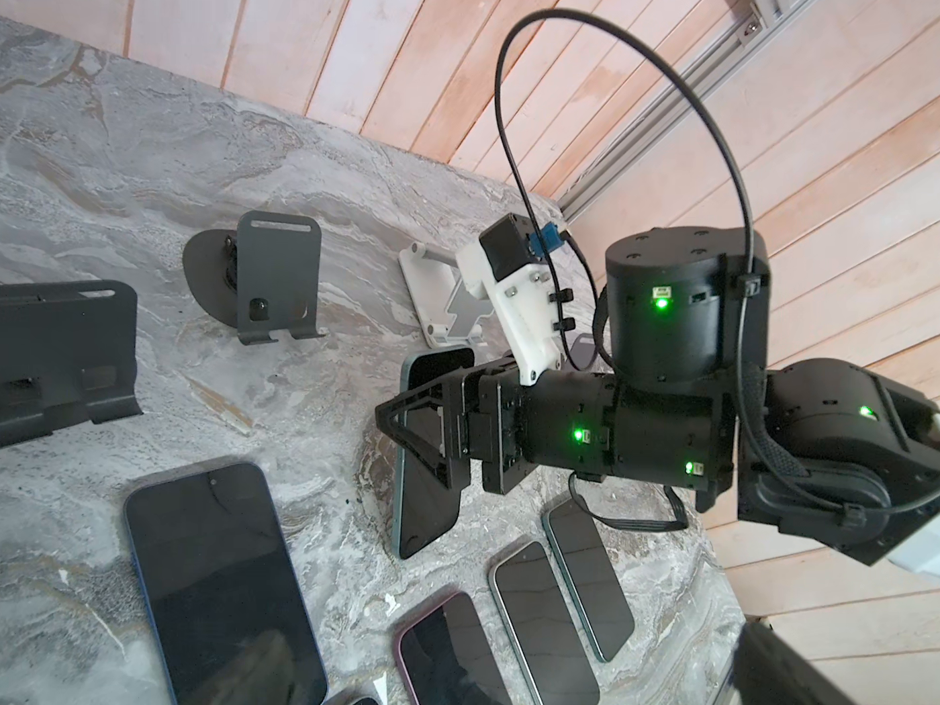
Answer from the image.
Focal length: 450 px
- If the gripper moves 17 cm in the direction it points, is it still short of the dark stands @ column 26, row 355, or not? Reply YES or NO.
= NO
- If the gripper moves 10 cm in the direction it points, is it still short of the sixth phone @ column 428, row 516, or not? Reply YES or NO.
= YES
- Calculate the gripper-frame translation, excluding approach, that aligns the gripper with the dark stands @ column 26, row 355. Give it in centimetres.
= left 20.3, up 1.6
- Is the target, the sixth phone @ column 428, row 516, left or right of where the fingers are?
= left
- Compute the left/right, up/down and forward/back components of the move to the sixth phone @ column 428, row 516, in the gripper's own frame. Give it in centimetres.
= left 6.3, down 15.6, forward 22.2
